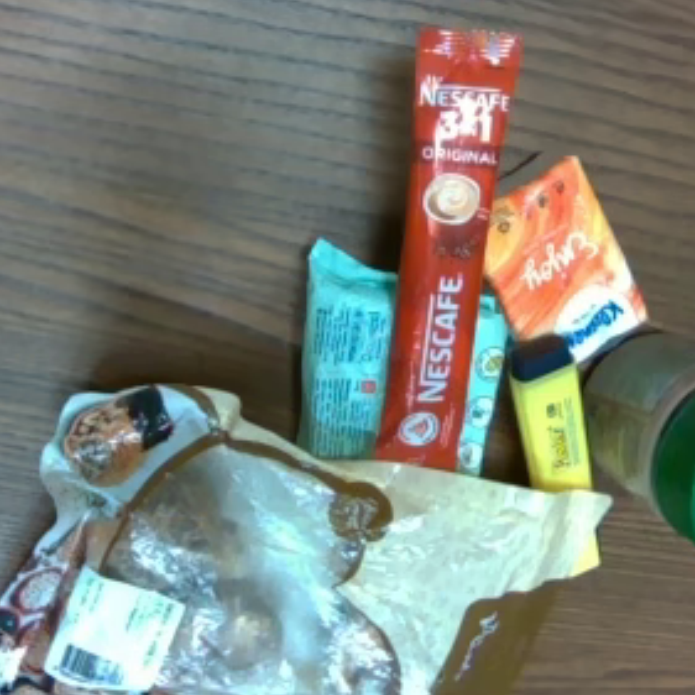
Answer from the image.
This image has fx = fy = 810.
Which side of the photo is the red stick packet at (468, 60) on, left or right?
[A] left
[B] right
B
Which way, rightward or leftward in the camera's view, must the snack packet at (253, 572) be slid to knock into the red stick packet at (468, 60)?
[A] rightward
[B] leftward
A
